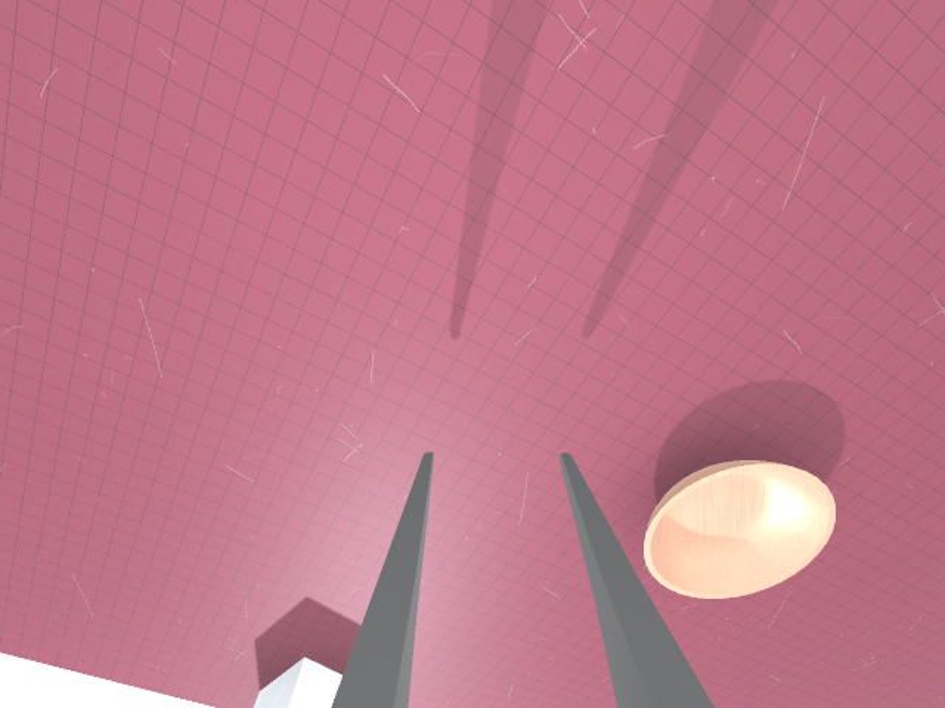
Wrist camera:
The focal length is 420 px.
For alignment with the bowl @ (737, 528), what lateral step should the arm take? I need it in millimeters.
124 mm right
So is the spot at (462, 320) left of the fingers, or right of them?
Left
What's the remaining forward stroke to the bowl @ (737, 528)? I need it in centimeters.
Approximately 2.6 cm
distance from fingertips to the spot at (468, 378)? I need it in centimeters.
Approximately 3.6 cm
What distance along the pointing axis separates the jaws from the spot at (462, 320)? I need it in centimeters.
Approximately 2.9 cm
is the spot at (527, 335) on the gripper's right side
Yes
